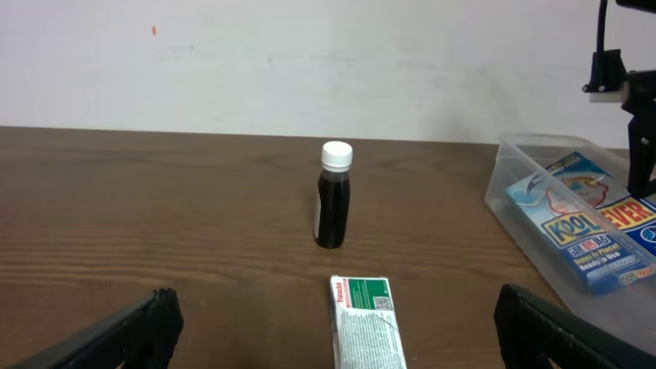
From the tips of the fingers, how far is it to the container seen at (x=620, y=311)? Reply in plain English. Straight-line range from the fingertips to the container seen at (x=620, y=311): 29.8 cm.
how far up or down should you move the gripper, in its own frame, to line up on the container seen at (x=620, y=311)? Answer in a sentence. The TCP, moving up or down in the end effector's frame to center on the container seen at (x=620, y=311), needs to go 13.6 cm down.
